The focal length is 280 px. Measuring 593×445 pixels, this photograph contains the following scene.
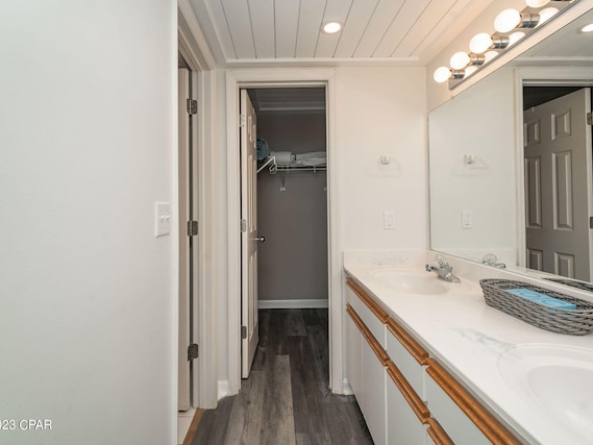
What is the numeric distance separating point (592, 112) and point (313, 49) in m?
1.40

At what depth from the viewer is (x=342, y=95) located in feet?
6.15

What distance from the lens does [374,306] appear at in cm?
128

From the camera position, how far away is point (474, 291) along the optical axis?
4.10ft

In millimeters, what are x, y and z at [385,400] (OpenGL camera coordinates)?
(373, -743, -1133)

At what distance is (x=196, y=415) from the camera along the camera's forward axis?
5.53 ft

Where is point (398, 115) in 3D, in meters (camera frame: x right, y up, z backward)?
(0.71, 0.74, -1.87)

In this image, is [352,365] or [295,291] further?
[295,291]

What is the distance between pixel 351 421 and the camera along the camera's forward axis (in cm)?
158

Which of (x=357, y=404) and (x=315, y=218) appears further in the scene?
(x=315, y=218)

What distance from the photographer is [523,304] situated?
2.92 ft

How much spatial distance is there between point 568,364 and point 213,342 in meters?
1.73

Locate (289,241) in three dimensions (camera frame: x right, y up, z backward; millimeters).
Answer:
(-82, -242, -3560)

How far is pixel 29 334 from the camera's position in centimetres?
51

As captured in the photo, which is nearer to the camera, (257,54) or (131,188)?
(131,188)

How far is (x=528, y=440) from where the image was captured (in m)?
0.45

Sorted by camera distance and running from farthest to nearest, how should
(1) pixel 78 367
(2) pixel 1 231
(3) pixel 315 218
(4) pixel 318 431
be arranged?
1. (3) pixel 315 218
2. (4) pixel 318 431
3. (1) pixel 78 367
4. (2) pixel 1 231

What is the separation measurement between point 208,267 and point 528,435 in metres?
1.64

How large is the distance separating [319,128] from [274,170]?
808 millimetres

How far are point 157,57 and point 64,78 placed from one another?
1.56 feet

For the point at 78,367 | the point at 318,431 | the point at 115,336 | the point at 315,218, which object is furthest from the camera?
the point at 315,218

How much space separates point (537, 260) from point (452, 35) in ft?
4.28

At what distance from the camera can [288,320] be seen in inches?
124
